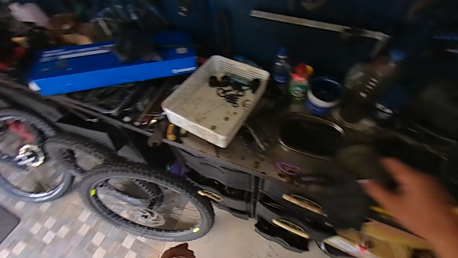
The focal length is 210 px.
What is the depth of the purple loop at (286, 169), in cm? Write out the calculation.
Edges: (275, 164), (300, 171)
Actual span: about 7.9 cm
Span in the image = sqrt((300 - 275)^2 + (171 - 164)^2) = 26 px
Distance = focal length * actual span / span in the image = 210 * 7.9 / 26 = 63.8 cm
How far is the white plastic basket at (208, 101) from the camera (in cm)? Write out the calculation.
Edges: (239, 61), (191, 134)
Actual span: about 31.1 cm
Span in the image = sqrt((239 - 191)^2 + (134 - 61)^2) = 87 px
Distance = focal length * actual span / span in the image = 210 * 31.1 / 87 = 75.1 cm
